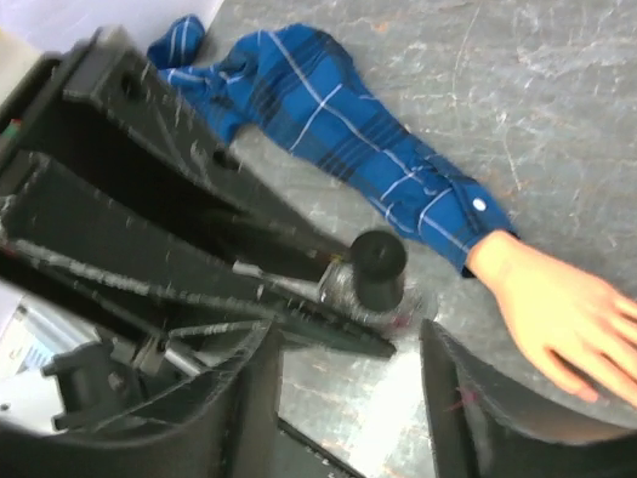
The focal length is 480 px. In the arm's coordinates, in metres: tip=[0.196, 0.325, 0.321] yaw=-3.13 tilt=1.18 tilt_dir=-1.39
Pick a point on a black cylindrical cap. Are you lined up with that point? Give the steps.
Black cylindrical cap: pixel (377, 251)
Going straight down, the gripper lands at: (365, 336)
Offset right in the image ≈ 0.020 m
Offset up in the image ≈ 0.015 m
Image right, in the arm's axes = (cos(yaw), sin(yaw)) = (cos(-3.13), sin(-3.13)) = (-1.000, -0.012)
Image up, in the arm's axes = (-sin(yaw), cos(yaw)) = (0.012, -1.000)
Move = offset right × image right + offset up × image up = 0.020 × (-1.000, -0.012) + 0.015 × (0.012, -1.000) = (-0.020, -0.015) m
Goal = tip + move = (0.196, 0.325) + (-0.020, -0.015) = (0.176, 0.310) m
Length of the move = √((-0.020)² + (-0.015)²) = 0.025 m
Lined up (within 0.02 m)? 0.025 ≥ 0.02, so no
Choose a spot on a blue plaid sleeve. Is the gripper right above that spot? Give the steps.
Blue plaid sleeve: pixel (289, 81)
Going straight down, the gripper lands at: (365, 336)
Offset right in the image ≈ -0.167 m
Offset up in the image ≈ 0.305 m
Image right, in the arm's axes = (cos(yaw), sin(yaw)) = (cos(-3.13), sin(-3.13)) = (-1.000, -0.012)
Image up, in the arm's axes = (-sin(yaw), cos(yaw)) = (0.012, -1.000)
Move = offset right × image right + offset up × image up = -0.167 × (-1.000, -0.012) + 0.305 × (0.012, -1.000) = (0.171, -0.303) m
Goal = tip + move = (0.196, 0.325) + (0.171, -0.303) = (0.367, 0.022) m
Length of the move = √(0.171² + (-0.303)²) = 0.348 m
Lined up (within 0.02 m)? 0.348 ≥ 0.02, so no
